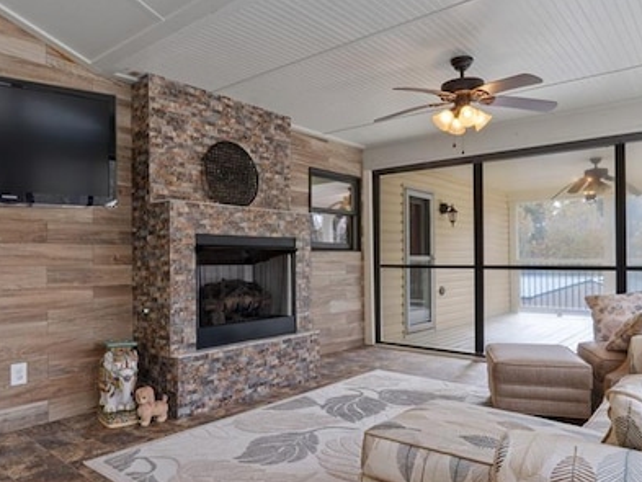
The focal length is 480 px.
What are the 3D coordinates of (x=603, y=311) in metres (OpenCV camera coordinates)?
(2.15, 0.54, 3.64)

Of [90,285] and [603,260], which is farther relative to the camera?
[603,260]

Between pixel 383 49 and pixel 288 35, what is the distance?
2.23 ft

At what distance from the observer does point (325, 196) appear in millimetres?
5729

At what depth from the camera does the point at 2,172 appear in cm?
291

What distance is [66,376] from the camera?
343 cm

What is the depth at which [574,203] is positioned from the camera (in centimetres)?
486

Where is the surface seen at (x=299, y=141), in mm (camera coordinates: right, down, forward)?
(-234, -1097, 5368)

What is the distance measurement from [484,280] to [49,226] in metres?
4.27

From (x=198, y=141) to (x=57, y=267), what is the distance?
146 cm

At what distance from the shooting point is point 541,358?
3.27 meters

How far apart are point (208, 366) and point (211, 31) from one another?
2357 millimetres

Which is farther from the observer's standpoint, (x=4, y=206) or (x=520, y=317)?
(x=520, y=317)

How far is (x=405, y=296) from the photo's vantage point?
605 centimetres

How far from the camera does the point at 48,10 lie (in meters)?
3.07

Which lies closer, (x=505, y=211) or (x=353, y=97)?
(x=353, y=97)

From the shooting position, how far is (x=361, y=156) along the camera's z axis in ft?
20.4

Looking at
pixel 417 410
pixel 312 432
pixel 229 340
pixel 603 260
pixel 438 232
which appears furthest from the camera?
pixel 438 232

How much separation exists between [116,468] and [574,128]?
479cm

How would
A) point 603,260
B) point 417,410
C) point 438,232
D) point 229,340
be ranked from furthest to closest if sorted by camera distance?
1. point 438,232
2. point 603,260
3. point 229,340
4. point 417,410

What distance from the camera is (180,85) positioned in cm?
392

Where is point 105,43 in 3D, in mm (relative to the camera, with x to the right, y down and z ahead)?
(-1460, -1335, 3308)

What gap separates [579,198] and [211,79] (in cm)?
369
